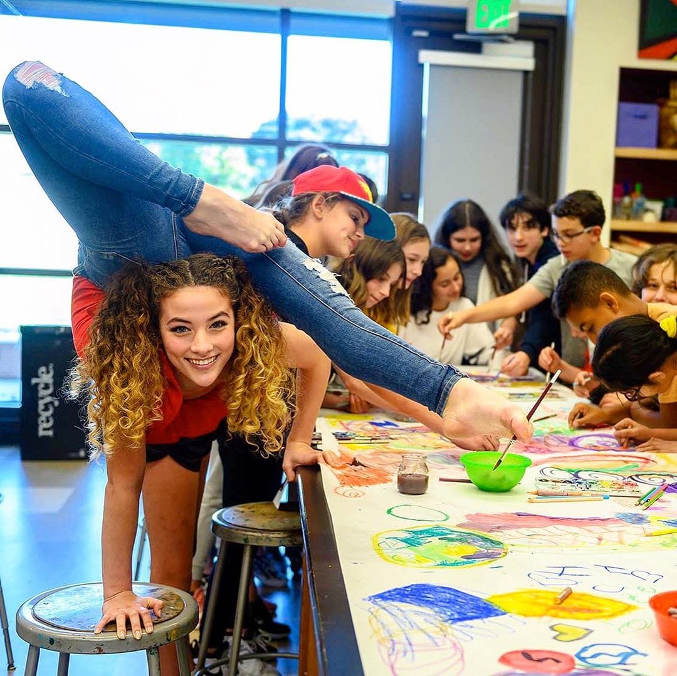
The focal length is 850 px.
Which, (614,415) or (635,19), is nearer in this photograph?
(614,415)

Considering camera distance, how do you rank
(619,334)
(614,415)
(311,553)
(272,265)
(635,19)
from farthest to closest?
(635,19)
(614,415)
(619,334)
(272,265)
(311,553)

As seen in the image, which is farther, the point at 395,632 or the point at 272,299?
the point at 272,299

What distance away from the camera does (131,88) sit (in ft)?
18.1

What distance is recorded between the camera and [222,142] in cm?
553

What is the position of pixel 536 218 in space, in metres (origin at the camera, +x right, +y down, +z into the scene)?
(0.95, -0.57, 4.09)

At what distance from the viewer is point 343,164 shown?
18.6 ft

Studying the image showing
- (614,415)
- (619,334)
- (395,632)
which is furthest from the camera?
(614,415)

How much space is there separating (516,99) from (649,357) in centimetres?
383

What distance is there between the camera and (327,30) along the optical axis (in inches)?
219

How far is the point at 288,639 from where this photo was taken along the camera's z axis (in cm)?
266

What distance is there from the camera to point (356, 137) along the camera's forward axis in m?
5.67

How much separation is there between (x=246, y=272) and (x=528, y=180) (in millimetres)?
4224

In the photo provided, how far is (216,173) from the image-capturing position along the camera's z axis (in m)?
5.61

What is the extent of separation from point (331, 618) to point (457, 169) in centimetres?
474

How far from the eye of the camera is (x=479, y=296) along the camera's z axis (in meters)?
4.18

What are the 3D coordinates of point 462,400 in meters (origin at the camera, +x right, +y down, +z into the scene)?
(0.22, 0.11, 1.52)

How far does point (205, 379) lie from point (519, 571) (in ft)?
2.24

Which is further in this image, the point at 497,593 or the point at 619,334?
the point at 619,334

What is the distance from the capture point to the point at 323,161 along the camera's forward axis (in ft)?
10.5

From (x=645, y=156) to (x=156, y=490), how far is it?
4436 mm

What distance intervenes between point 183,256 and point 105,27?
437cm

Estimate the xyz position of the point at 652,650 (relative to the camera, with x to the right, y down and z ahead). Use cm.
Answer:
(39, 38, 105)
